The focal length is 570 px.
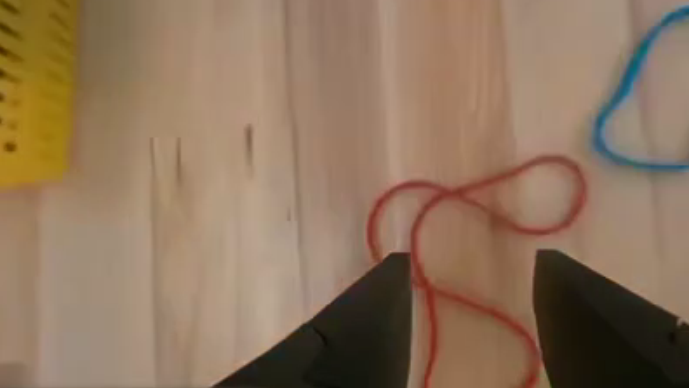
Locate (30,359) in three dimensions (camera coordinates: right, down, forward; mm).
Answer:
(-110, 59, 219)

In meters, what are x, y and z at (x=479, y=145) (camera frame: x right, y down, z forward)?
(0.047, -0.017, 0.189)

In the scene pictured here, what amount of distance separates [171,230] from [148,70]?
0.197 feet

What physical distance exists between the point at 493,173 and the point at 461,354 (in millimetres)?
61

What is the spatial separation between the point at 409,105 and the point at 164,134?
0.090m

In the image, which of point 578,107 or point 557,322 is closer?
point 557,322

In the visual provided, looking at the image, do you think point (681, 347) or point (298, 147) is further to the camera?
point (298, 147)

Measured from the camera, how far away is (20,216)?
22.5cm

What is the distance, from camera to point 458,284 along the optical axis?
187mm

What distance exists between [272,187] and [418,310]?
67mm

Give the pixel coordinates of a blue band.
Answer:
(682, 86)

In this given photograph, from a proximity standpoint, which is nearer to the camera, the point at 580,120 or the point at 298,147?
the point at 580,120

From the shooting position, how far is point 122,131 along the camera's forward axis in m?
0.219

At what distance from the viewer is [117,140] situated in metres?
0.219

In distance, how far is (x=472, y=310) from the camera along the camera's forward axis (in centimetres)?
18.6

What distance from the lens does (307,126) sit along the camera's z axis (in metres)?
0.203

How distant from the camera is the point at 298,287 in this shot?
0.200m

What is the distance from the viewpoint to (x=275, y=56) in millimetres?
208

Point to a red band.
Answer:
(477, 308)
